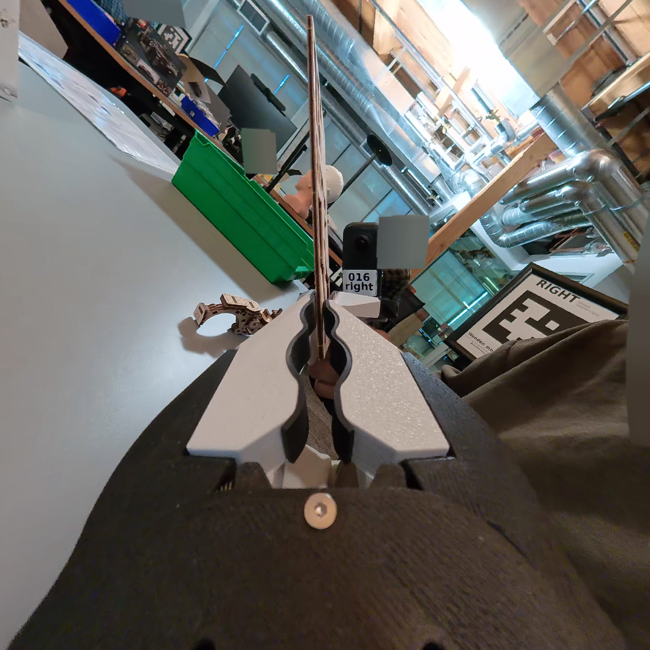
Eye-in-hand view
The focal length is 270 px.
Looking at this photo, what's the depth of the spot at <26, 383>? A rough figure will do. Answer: 0.12 m
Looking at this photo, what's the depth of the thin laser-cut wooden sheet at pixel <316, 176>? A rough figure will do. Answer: 0.13 m
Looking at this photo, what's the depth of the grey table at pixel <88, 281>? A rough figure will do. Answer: 0.19 m
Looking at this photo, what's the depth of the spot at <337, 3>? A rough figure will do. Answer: 3.98 m
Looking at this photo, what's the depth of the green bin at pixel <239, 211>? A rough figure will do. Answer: 0.50 m
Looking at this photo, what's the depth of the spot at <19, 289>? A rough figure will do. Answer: 0.15 m
